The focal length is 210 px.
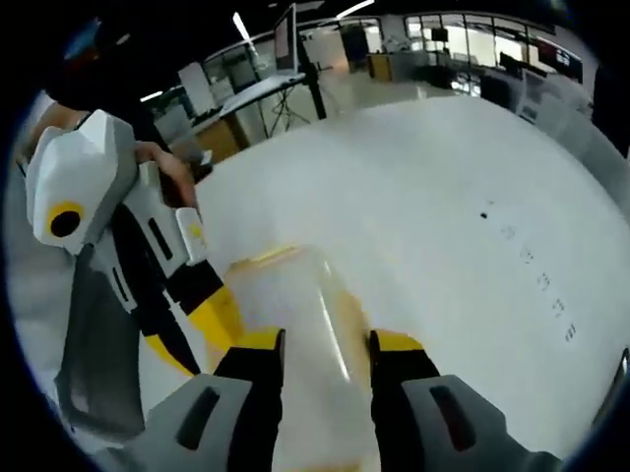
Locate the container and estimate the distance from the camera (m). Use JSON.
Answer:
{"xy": [290, 295], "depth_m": 0.222}

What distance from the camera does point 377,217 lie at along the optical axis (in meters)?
0.261

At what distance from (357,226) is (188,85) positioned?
4.138 m

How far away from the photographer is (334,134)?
45.3 cm

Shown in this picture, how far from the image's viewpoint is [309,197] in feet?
1.047

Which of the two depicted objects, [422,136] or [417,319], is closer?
[417,319]

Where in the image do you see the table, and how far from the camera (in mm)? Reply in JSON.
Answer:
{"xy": [413, 197], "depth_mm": 267}

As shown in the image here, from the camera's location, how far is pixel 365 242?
0.793 ft

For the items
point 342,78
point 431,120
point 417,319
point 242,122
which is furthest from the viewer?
point 342,78

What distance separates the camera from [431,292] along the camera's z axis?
184mm

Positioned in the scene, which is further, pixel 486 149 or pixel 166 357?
pixel 486 149

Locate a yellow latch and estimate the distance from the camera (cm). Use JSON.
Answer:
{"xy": [349, 314], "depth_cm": 19.4}

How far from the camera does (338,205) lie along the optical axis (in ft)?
0.959

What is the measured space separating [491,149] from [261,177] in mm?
494

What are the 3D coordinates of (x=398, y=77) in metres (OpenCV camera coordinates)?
(1.606, -3.517, 3.281)

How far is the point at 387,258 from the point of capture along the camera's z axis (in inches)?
8.74

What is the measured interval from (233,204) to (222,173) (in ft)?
0.583

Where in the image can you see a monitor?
[287,29]

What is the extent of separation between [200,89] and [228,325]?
4076 mm

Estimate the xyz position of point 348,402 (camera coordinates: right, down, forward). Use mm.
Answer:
(22, 143, 141)

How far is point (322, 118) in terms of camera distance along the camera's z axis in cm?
72.3
